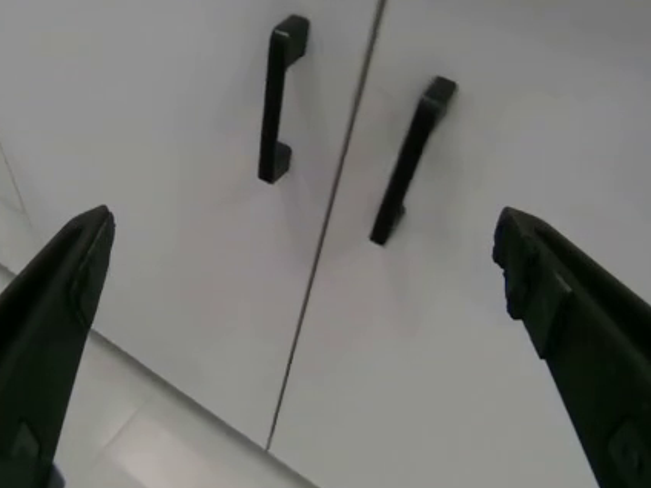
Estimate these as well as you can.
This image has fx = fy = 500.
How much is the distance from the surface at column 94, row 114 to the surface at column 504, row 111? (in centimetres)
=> ~30.5 centimetres
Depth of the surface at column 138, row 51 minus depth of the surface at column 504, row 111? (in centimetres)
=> ~8.8 centimetres
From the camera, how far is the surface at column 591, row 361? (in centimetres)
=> ~9.1 centimetres
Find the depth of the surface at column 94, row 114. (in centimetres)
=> ~37.7 centimetres
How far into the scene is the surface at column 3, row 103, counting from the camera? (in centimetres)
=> ~44.5 centimetres
